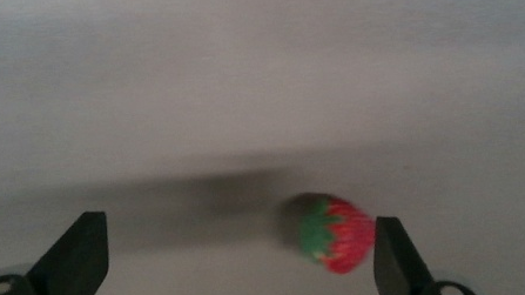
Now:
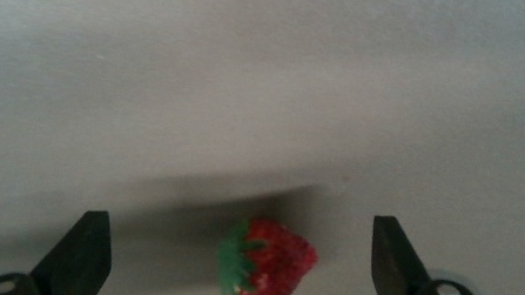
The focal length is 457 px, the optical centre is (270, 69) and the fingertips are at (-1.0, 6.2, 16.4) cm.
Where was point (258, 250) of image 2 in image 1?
[335, 223]
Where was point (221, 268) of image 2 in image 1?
[304, 236]
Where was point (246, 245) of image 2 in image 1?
[326, 219]
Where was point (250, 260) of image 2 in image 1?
[330, 231]
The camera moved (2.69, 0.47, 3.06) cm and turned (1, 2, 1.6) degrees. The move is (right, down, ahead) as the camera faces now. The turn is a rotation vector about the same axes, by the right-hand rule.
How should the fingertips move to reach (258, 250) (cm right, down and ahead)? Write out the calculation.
Match in image 1: (335, 223)
Lens distortion: small
Without the rotation = (335, 223) rotated by (-1, -2, -1.6) degrees = (324, 230)
Disparity in x = 324 − 258 = 66 px
Pixels from centre = 324 − 270 = 54 px
Depth = (focal length × move right − pixels from centre × move ahead) ÷ disparity = (457 × 2.69 − 54 × 3.06) ÷ 66 = (1229.33 − 165.24) ÷ 66 = 1064.09 ÷ 66 = 16.1 cm
Right of the camera = (x − centre x) × depth ÷ focal length = (258 − 270) × 16.1 ÷ 457 = -0.4 cm
Down from the camera = (y − centre y) × depth ÷ focal length = (250 − 69) × 16.1 ÷ 457 = 6.4 cm
Offset = (right, down, depth) − fingertips = (-0.4, 6.4, 16.1) − (-1.0, 6.2, 16.4) = (0.6, 0.2, -0.3) cm
Would closing now pinch that exact spot? yes
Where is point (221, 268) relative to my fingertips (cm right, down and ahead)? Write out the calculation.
Match in image 1: (304, 236)
Lens distortion: small
Without the rotation = (304, 236) rotated by (-1, -2, -1.6) degrees = (293, 244)
Disparity in x = 293 − 221 = 72 px
Pixels from centre = 293 − 270 = 23 px
Depth = (focal length × move right − pixels from centre × move ahead) ÷ disparity = (457 × 2.69 − 23 × 3.06) ÷ 72 = (1229.33 − 70.38) ÷ 72 = 1158.95 ÷ 72 = 16.1 cm
Right of the camera = (x − centre x) × depth ÷ focal length = (221 − 270) × 16.1 ÷ 457 = -1.7 cm
Down from the camera = (y − centre y) × depth ÷ focal length = (268 − 69) × 16.1 ÷ 457 = 7.0 cm
Offset = (right, down, depth) − fingertips = (-1.7, 7.0, 16.1) − (-1.0, 6.2, 16.4) = (-0.7, 0.8, -0.3) cm
Would closing now pinch that exact spot? yes
